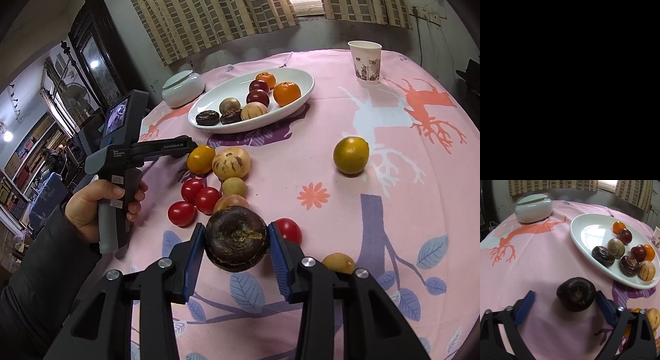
the white oval plate seen at x=592, y=231 depth estimate	0.195m
point x=543, y=324 distance to camera	0.090m
camera distance difference point x=618, y=252 vs point x=498, y=290	0.033m
nearer item, point x=530, y=299 vs the lidded ceramic jar seen at x=534, y=211	point x=530, y=299
depth reading for point x=565, y=302	0.095m
camera-to-point x=560, y=295 distance	0.097m
camera range to point x=517, y=298	0.103m
